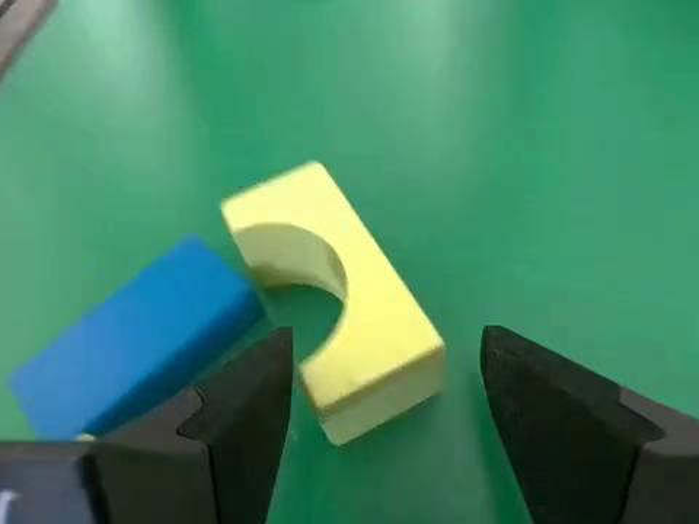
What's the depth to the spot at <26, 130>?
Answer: Looking through the camera, the spot at <26, 130> is about 20.9 cm away.
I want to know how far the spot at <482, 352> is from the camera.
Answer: The spot at <482, 352> lies at roughly 10.7 cm from the camera.
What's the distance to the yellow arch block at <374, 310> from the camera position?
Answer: From where the picture was taken, the yellow arch block at <374, 310> is about 10.2 cm away.
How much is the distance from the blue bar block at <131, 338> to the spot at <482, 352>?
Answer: A string stretched from the blue bar block at <131, 338> to the spot at <482, 352> would measure 8.8 cm.
